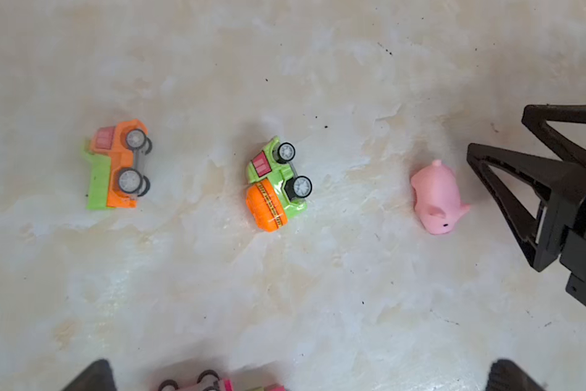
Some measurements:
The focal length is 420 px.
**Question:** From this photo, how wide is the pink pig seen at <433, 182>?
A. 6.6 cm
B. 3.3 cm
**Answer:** B

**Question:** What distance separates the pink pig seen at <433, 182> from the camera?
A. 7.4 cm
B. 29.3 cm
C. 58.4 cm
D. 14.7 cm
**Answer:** B

